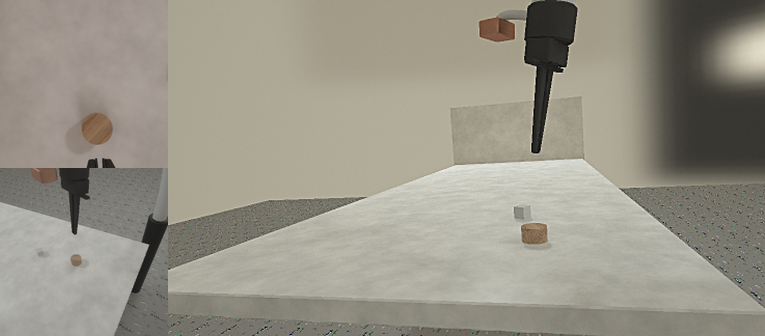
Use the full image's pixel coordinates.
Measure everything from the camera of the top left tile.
Operator: Euclidean distance, fingertips → the cylinder? Spell it out.
Robot: eleven centimetres
